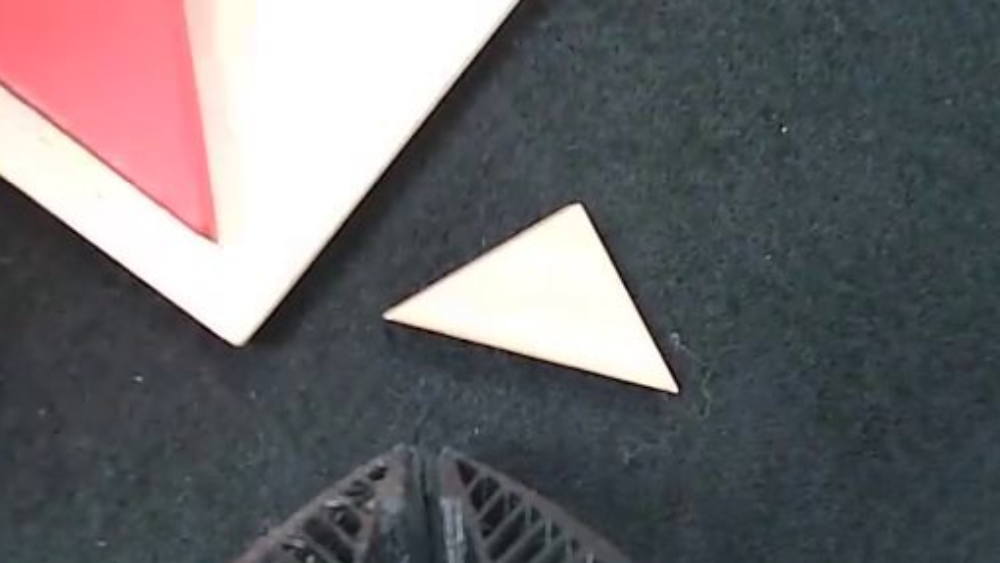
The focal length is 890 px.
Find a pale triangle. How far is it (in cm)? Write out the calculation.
Pixel: (546, 303)
Edge pixels: (530, 355), (568, 205)
Span in the image = √((568 − 530)² + (355 − 205)²) = 155 px
Physical span ≈ 2.4 cm
Distance = focal length × physical span ÷ span in the image = 890 × 2.4 ÷ 155 = 13.8 cm
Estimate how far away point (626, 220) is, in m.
0.150
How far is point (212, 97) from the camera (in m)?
0.132
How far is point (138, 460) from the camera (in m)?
0.137
